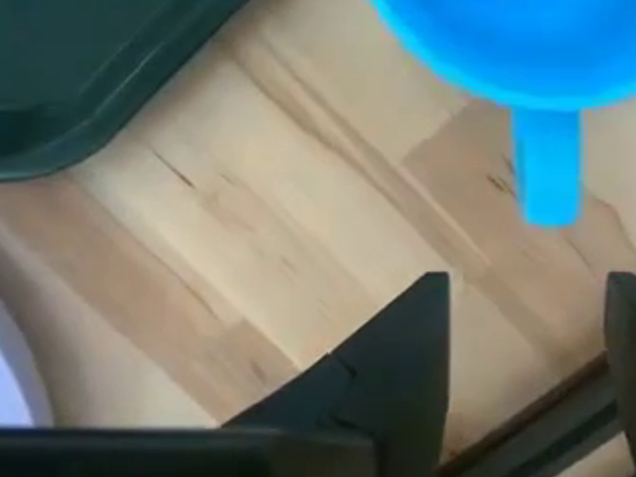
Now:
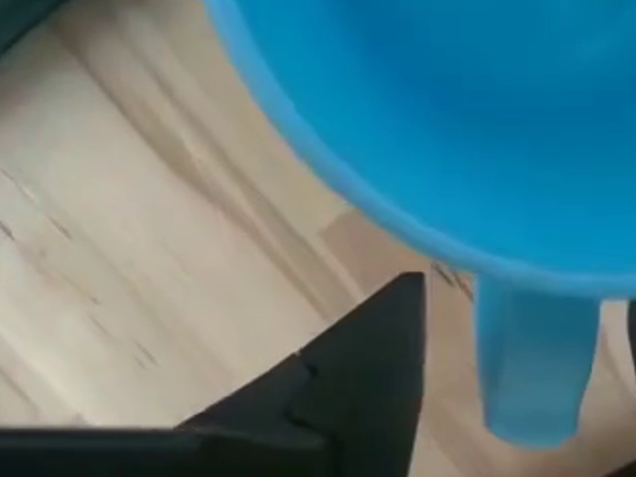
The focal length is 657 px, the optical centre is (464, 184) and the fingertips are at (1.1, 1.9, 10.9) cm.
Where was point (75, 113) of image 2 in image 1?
[232, 98]
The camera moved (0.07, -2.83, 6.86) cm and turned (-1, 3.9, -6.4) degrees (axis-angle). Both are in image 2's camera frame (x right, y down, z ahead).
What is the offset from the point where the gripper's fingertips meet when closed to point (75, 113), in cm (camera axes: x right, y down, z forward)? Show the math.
Same point in image 1: (232, 98)
Lens distortion: small
Without the rotation = (232, 98) rotated by (1, -3.9, 6.4) degrees = (192, 55)
Shift in x = 192 − 75 = 117 px
Pixels from centre = 192 − 464 = -272 px
Depth = (focal length × move right − pixels from centre × move ahead) / shift = (657 × 0.07 − (-272) × 6.86) / 117 = (45.99 − (-1865.92)) / 117 = 1911.91 / 117 = 16.3 cm
Right of the camera = (x − centre x) × depth / focal length = (75 − 464) × 16.3 / 657 = -9.7 cm
Down from the camera = (y − centre y) × depth / focal length = (113 − 184) × 16.3 / 657 = -1.8 cm
From the fingertips = (right, down, depth) − fingertips = (-9.7, -1.8, 16.3) − (1.1, 1.9, 10.9) = (-10.8, -3.7, 5.4) cm
Between the fingers? no
